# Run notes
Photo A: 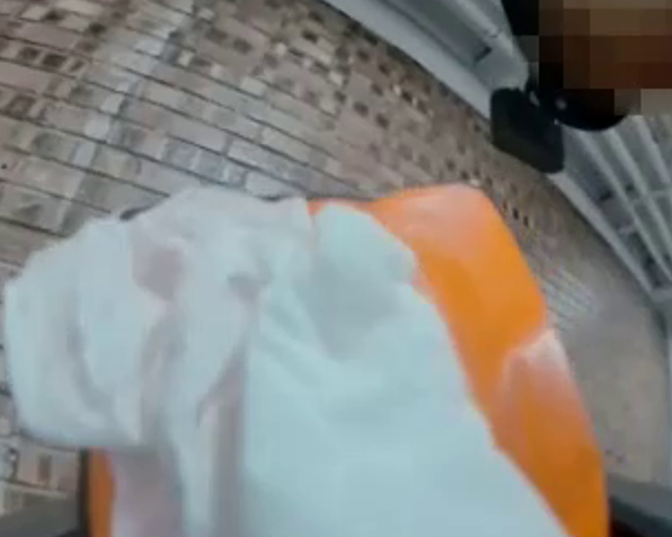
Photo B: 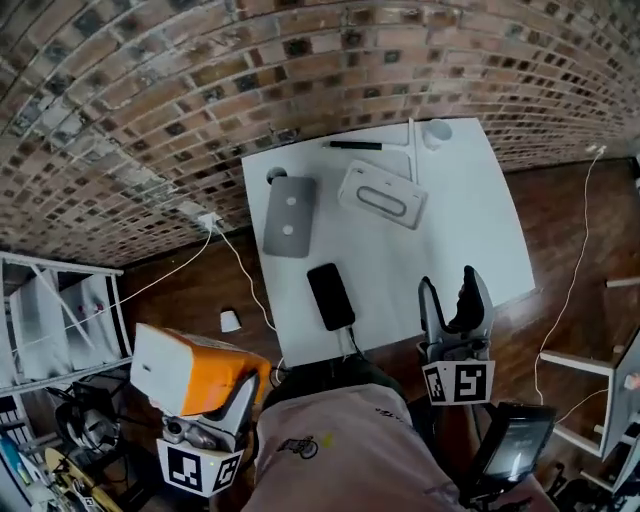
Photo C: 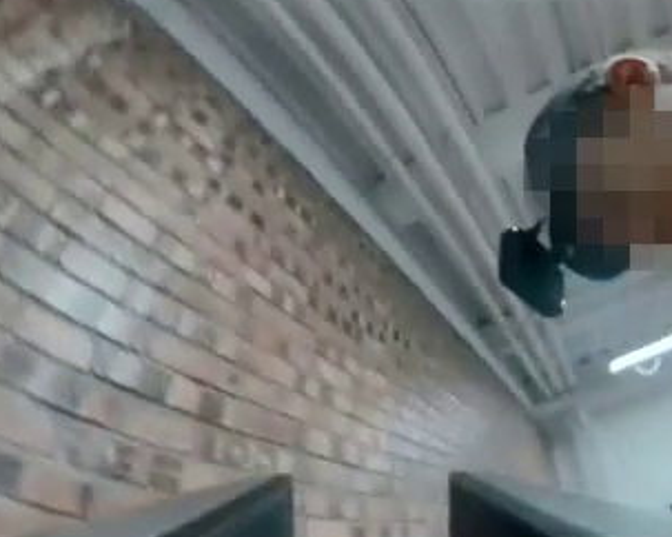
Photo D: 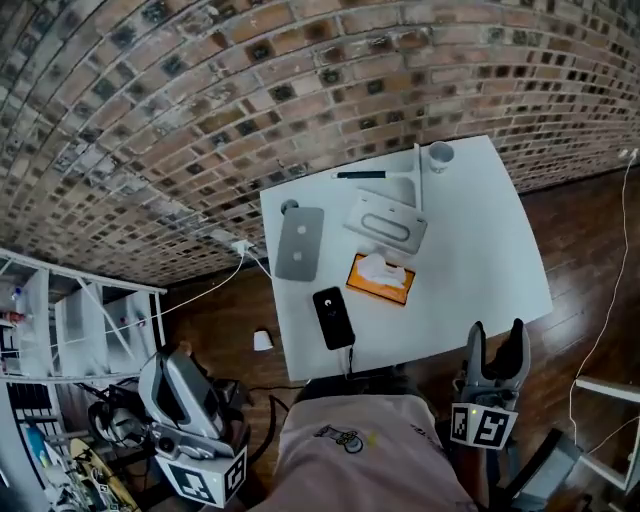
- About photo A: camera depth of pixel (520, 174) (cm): 129.8
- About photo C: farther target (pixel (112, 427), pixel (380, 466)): pixel (380, 466)
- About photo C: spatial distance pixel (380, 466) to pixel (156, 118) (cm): 99.7
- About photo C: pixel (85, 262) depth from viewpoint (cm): 44.9
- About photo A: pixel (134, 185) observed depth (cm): 52.1
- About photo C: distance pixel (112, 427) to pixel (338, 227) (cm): 93.6
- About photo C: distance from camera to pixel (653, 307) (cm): 236.4
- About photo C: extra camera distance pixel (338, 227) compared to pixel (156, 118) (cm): 48.0
